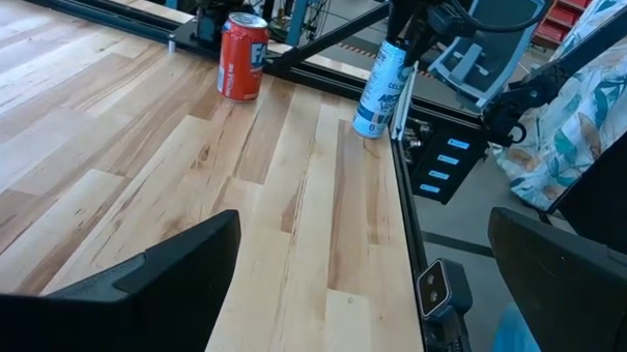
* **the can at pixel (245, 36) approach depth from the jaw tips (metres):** 0.410
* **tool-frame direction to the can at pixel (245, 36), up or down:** up
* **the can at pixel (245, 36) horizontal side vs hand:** left
